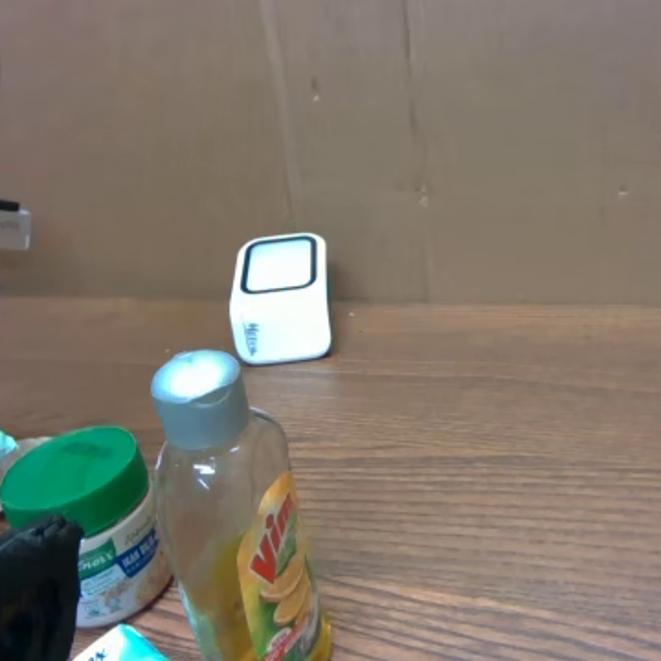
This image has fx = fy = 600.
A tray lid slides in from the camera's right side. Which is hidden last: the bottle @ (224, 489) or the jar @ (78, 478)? the jar
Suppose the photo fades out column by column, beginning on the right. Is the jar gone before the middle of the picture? no
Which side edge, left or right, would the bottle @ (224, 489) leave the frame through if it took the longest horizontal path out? right
